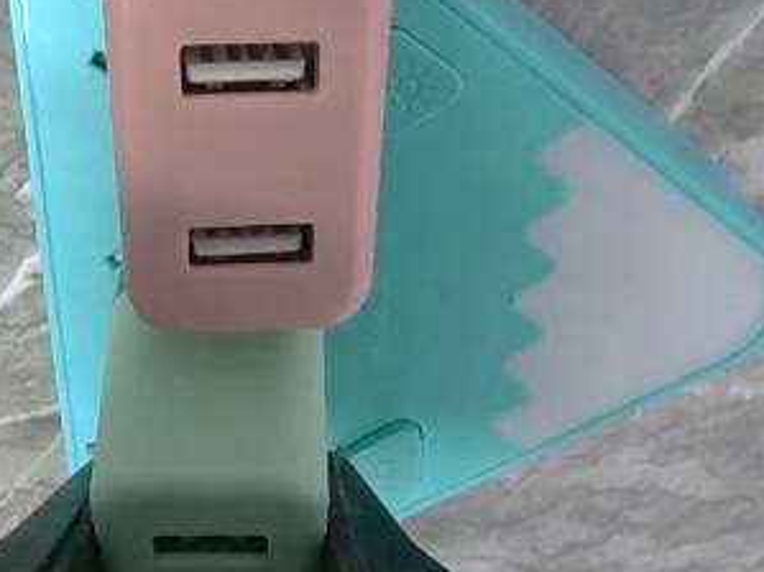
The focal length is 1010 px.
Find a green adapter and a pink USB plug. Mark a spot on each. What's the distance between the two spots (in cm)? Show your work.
Green adapter: pixel (210, 496), depth ≈ 10.9 cm
Pink USB plug: pixel (249, 3), depth ≈ 9.4 cm
Difference across the image ≈ 4.8 cm
Depth difference = 10.9 − 9.4 = 1.5 cm
Straight-line distance = √(difference across the image² + depth difference²) = √(4.8² + 1.5²) = 5.0 cm
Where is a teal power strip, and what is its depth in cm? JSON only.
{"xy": [573, 264], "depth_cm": 15.4}
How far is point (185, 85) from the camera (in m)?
0.100
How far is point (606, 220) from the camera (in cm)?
15.0
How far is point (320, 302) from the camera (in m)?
0.112
